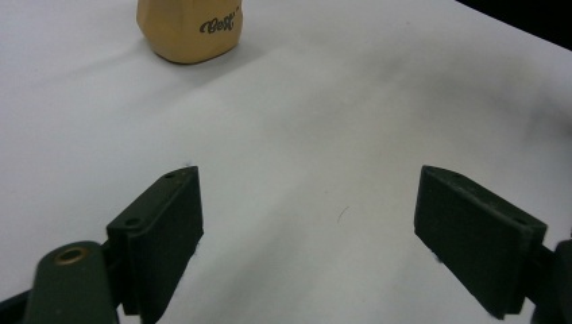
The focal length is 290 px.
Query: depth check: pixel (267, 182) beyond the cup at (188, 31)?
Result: no
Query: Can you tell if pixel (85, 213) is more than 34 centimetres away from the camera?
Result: no
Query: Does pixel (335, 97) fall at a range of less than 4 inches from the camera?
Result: no
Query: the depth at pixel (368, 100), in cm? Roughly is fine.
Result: approximately 26 centimetres
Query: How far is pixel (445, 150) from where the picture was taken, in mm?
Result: approximately 237 millimetres
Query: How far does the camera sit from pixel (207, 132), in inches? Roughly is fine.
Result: approximately 8 inches
